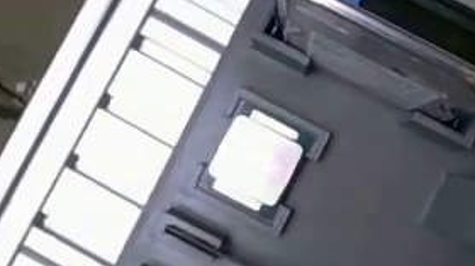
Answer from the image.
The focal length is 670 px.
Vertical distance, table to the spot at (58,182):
0 centimeters
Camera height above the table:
38 centimeters
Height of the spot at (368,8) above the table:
16 centimeters
